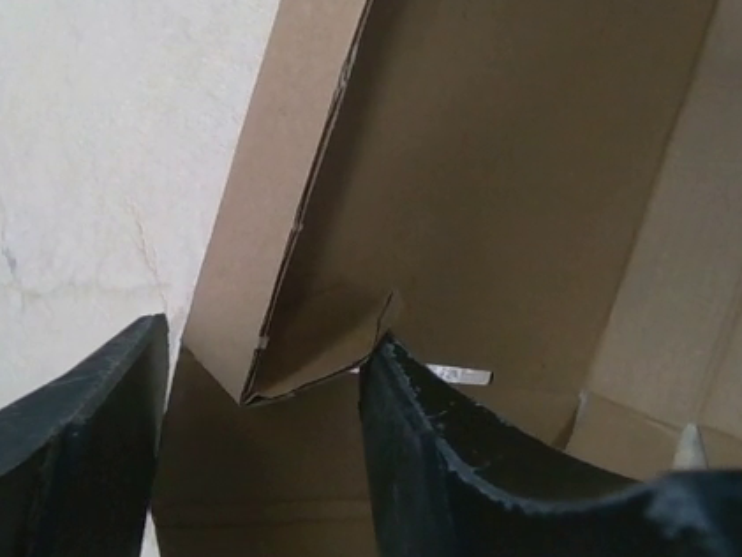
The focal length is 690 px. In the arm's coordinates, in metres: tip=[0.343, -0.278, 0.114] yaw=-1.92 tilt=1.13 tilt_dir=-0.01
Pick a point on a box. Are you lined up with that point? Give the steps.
Box: at (554, 154)
Going straight down, the gripper lands at: (262, 334)
Offset right in the picture ≈ 0.052 m
Offset up in the picture ≈ 0.044 m
Picture right, in the arm's axes = (cos(yaw), sin(yaw)) = (cos(-1.92), sin(-1.92)) = (-0.342, -0.940)
Picture up, in the arm's axes = (-sin(yaw), cos(yaw)) = (0.940, -0.342)
Move = offset right · picture right + offset up · picture up = 0.052 · (-0.342, -0.940) + 0.044 · (0.940, -0.342) = (0.024, -0.064) m
Target = tip + move = (0.343, -0.278) + (0.024, -0.064) = (0.367, -0.342) m
Length of the move = √(0.024² + (-0.064)²) = 0.068 m
Lined up (within 0.02 m)? 0.068 ≥ 0.02, so no
